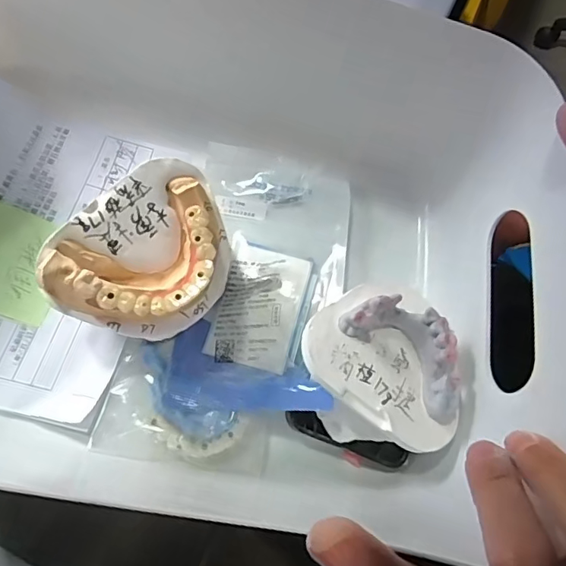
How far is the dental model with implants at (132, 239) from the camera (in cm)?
21.3
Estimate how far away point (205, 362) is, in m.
0.238
